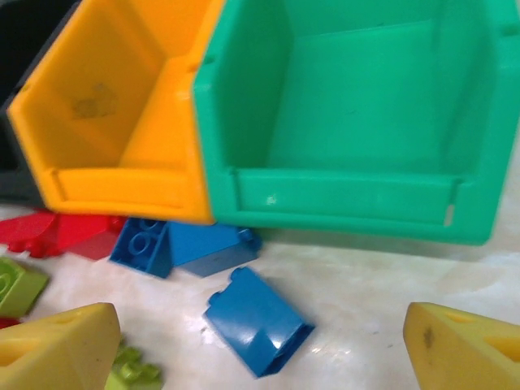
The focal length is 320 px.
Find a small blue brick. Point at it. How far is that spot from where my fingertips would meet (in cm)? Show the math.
Where the fingertips would meet: pixel (262, 319), depth: about 9.3 cm
Small blue brick: pixel (205, 251), depth: about 16.7 cm
Forward = object depth - fingertip depth = 16.7 - 9.3 = 7.4 cm
Right of the fingertips: about -2.9 cm
Down from the fingertips: about -0.8 cm
Total distance = sqrt(forward^2 + right^2 + down^2) = sqrt(7.4^2 + (-2.9)^2 + (-0.8)^2) = 8.0 cm
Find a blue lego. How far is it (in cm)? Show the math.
Position in the image: (253, 320)
Edges: (232, 348), (278, 296)
Size in pixels = sqrt((278 - 232)^2 + (348 - 296)^2) = 69 px
Actual size: about 3.1 cm
Depth = focal length * actual size / size in pixels = 320 * 3.1 / 69 = 14.4 cm
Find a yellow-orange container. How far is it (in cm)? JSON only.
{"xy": [101, 115], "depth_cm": 23.0}
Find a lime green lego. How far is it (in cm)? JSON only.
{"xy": [22, 283], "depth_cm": 21.3}
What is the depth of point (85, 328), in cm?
7.7
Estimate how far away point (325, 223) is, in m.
0.142
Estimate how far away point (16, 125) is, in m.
0.185
